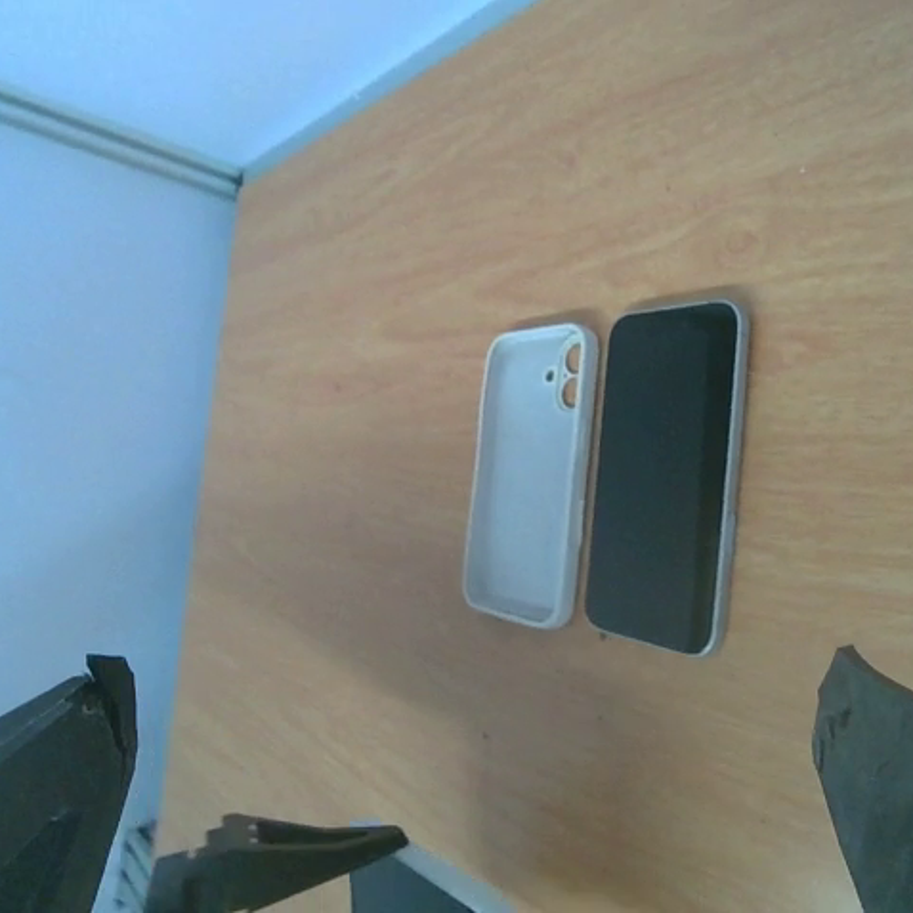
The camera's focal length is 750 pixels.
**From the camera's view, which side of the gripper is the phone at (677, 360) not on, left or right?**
left

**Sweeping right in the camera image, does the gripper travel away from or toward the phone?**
toward

